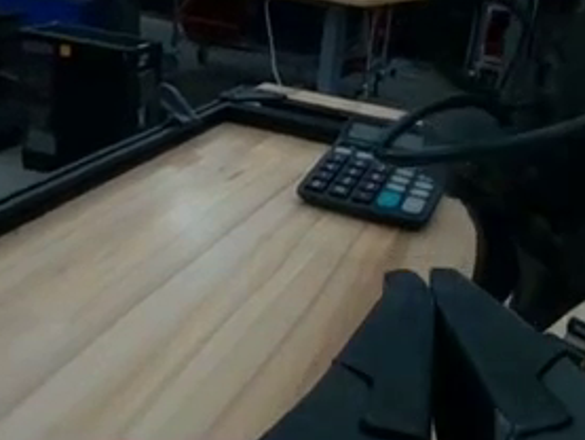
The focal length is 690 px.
**Question:** quick check: the spot at pixel (161, 259) or the spot at pixel (161, 136) closer to cam? Answer in a sentence.
**Answer:** I'd say the spot at pixel (161, 259).

**Question:** need distance the spot at pixel (254, 214) to the spot at pixel (307, 187)
I need it in mm. No need to be exact. Tell me briefly.
**Answer:** About 56 mm.

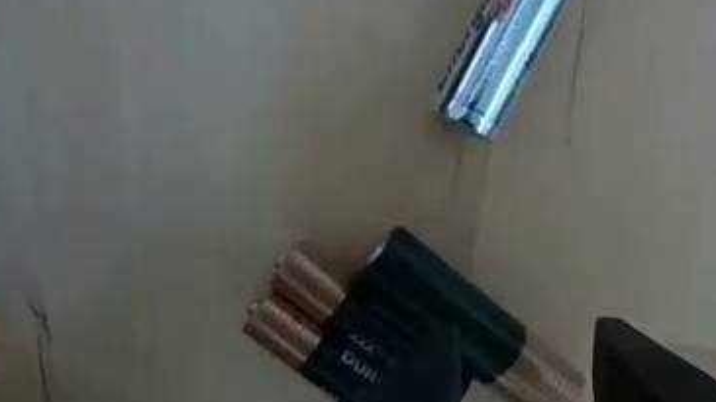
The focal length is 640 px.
**Question:** need distance the spot at pixel (114, 234) to the spot at pixel (73, 132)
I need it in mm. No need to be exact. Tell me briefly.
**Answer:** About 20 mm.

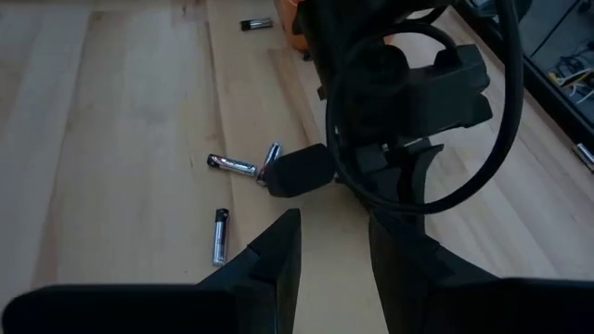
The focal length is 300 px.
**Question:** need distance the spot at pixel (103, 243) to the spot at pixel (147, 19)
I need it in mm. No need to be exact. Tell me briefly.
**Answer:** About 283 mm.

